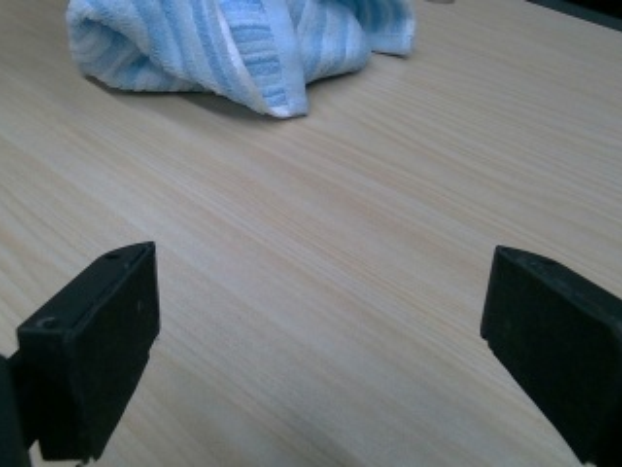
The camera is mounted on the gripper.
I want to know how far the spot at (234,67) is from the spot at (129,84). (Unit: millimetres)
about 66 mm
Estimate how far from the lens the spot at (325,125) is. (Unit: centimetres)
about 24.7 cm
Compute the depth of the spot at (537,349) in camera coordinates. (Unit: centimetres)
about 8.3 cm
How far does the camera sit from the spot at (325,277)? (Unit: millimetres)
about 175 mm
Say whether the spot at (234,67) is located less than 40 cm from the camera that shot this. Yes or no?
yes
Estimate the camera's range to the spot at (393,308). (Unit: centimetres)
about 17.1 cm
